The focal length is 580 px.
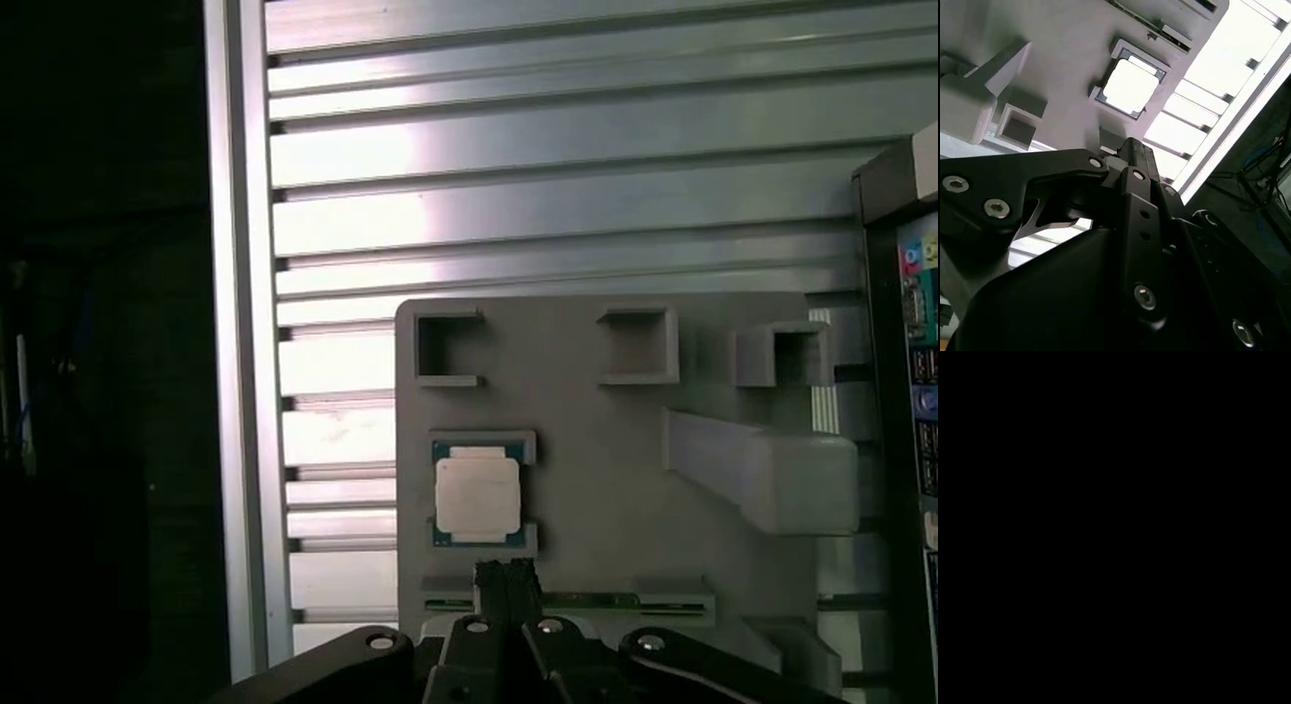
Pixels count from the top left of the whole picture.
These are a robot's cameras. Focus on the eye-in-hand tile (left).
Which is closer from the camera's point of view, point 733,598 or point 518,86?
point 733,598

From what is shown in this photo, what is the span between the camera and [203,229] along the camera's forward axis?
119.7 centimetres

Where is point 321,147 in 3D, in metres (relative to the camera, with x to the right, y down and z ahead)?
(-0.083, -0.120, 0.332)

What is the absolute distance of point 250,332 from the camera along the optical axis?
1.091 feet

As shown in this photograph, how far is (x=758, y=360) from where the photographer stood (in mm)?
271

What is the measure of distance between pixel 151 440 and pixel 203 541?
0.236 metres

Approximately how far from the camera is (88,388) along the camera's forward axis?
1214 mm

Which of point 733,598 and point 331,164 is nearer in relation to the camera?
point 733,598

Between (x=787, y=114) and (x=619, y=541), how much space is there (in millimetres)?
244

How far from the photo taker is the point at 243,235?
335 millimetres

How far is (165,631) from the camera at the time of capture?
119.4cm

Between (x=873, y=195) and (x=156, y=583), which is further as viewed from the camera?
(x=156, y=583)

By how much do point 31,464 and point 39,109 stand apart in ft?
2.577

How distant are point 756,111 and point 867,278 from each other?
4.14 inches

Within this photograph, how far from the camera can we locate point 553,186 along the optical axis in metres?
0.319

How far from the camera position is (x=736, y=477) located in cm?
18.7

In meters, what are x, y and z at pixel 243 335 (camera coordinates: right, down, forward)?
(-0.127, -0.013, 0.332)
